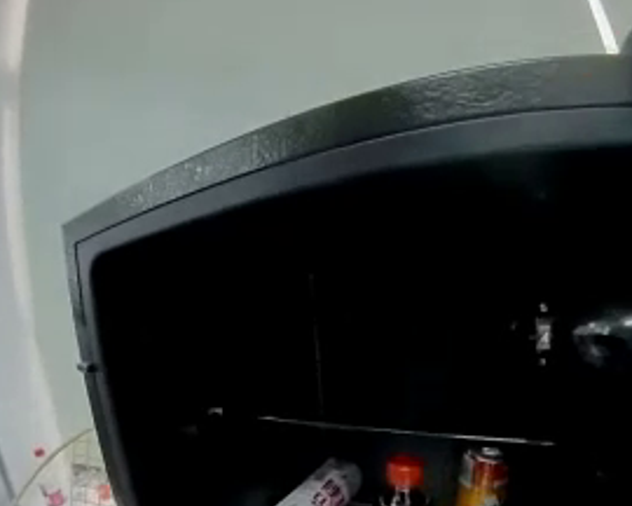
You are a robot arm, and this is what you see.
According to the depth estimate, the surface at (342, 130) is 14.7cm from the camera.
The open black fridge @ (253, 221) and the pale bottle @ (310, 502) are 33.5cm apart.
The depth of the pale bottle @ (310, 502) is 33.9cm.
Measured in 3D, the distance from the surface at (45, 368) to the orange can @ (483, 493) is 124.8cm.
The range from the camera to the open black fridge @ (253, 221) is 19.6cm.
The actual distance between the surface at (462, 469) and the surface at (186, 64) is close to 105.0cm.
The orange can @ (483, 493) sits 31.3cm from the camera.
